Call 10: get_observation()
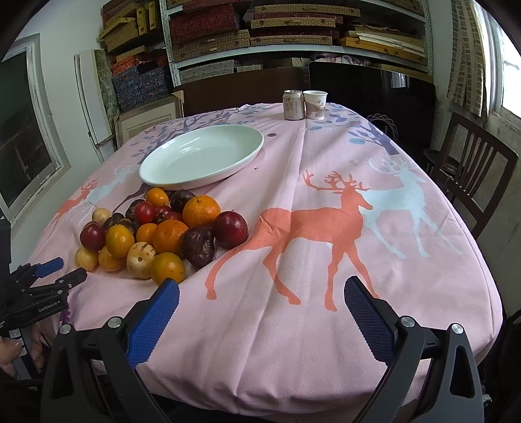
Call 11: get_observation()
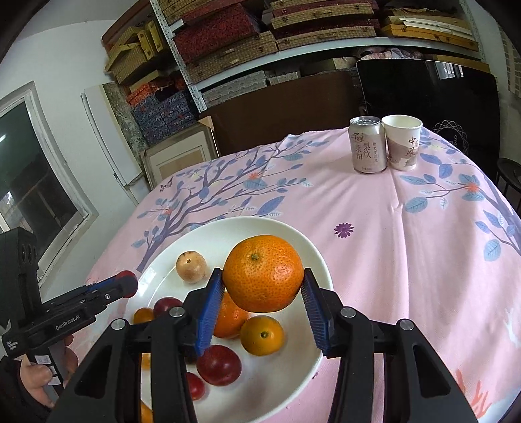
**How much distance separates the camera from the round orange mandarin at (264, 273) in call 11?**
The camera is 9.9 cm from the round orange mandarin at (264, 273) in call 11.

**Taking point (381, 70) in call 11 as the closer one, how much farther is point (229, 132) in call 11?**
Point (229, 132) in call 11 is farther by 47.4 cm.

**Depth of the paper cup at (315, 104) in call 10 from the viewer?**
Roughly 52.1 cm.

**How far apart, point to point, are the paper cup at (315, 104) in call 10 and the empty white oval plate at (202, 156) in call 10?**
approx 35.6 cm

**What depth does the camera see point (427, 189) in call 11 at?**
Maybe 22.9 cm.

